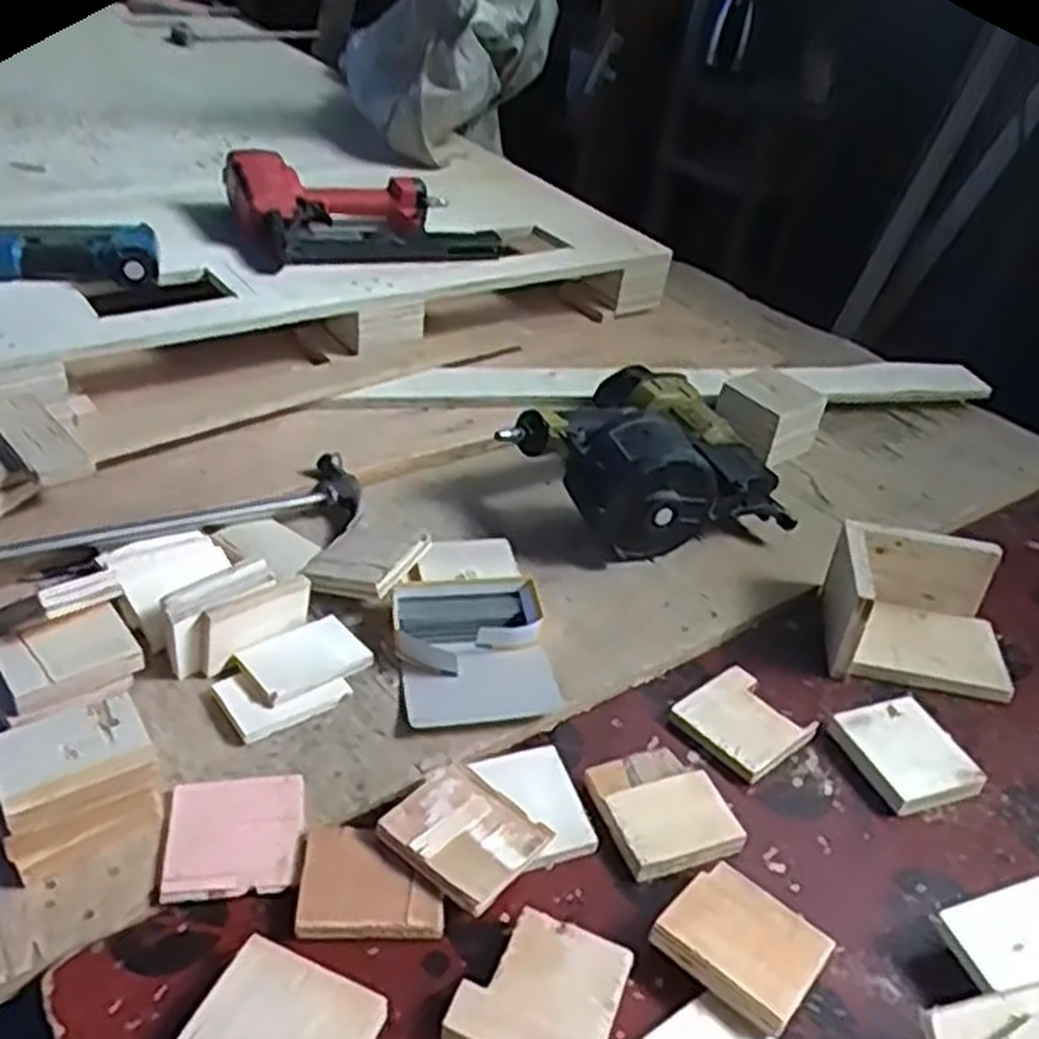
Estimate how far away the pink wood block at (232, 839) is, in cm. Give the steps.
Endpoints: (164, 841), (301, 841)
Physical size ≈ 9.2 cm
Size in the image = 301 − 164 = 137 px
Focal length ≈ 940 px
Depth = focal length × physical size ÷ size in the image = 940 × 9.2 ÷ 137 = 63.1 cm
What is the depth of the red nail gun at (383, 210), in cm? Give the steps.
Endpoints: (226, 196), (507, 248)
Physical size ≈ 38.4 cm
Size in the image = √((507 − 226)² + (248 − 196)²) = 286 px
Depth = focal length × physical size ÷ size in the image = 940 × 38.4 ÷ 286 = 126.2 cm
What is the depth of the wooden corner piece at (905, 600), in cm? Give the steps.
Endpoints: (824, 641), (998, 641)
Physical size ≈ 15.9 cm
Size in the image = 998 − 824 = 174 px
Depth = focal length × physical size ÷ size in the image = 940 × 15.9 ÷ 174 = 85.9 cm
